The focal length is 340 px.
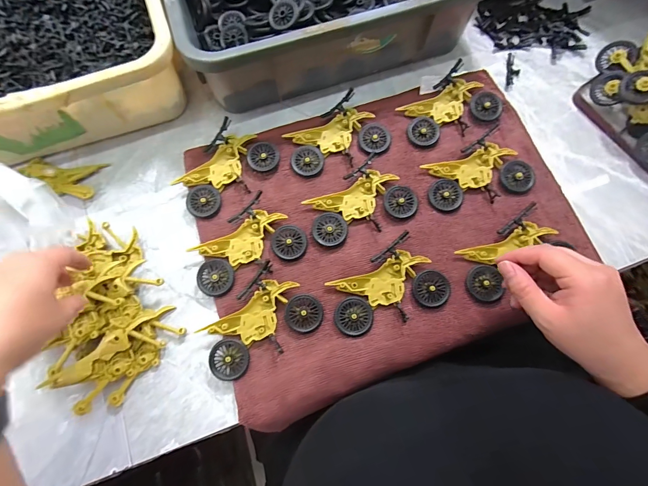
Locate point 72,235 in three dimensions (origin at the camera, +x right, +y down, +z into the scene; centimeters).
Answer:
(-27.3, -0.8, 36.2)

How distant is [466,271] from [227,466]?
733 mm

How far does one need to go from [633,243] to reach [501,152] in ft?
0.568

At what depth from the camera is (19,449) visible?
26.7 cm

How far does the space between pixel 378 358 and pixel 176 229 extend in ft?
0.845

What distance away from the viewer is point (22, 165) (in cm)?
38.7

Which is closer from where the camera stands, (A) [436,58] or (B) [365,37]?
(B) [365,37]

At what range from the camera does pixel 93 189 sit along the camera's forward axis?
1.264 ft

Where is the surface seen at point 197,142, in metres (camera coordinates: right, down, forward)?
(-0.154, -0.122, 0.412)

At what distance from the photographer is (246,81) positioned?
1.252 feet

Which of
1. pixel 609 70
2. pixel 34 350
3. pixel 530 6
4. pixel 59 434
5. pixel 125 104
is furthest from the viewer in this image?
pixel 530 6

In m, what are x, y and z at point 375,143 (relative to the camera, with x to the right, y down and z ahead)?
(0.059, -0.116, 0.396)

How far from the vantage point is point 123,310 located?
0.329m

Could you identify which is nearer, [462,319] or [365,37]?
[462,319]

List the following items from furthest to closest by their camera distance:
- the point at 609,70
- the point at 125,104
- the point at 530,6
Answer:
the point at 530,6, the point at 609,70, the point at 125,104

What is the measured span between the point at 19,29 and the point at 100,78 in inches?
7.41

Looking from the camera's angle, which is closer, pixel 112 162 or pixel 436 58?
pixel 112 162

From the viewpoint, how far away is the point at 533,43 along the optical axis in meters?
0.453

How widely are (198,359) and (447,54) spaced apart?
480 millimetres

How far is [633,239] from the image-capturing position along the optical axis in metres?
0.379

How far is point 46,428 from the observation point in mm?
282

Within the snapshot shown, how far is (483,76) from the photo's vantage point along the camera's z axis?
43.8 cm

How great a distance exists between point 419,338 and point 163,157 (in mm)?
355
